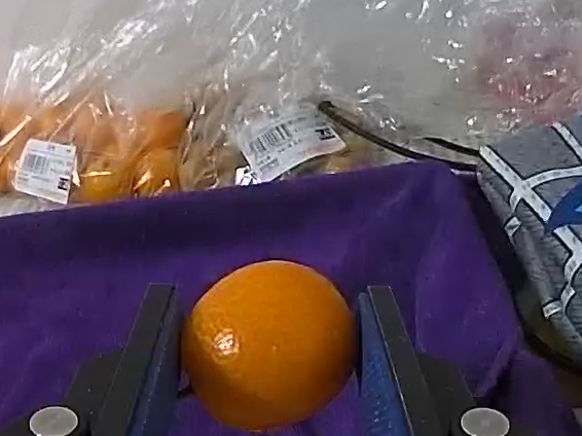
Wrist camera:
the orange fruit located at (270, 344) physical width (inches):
1.3
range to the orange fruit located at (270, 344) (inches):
4.1
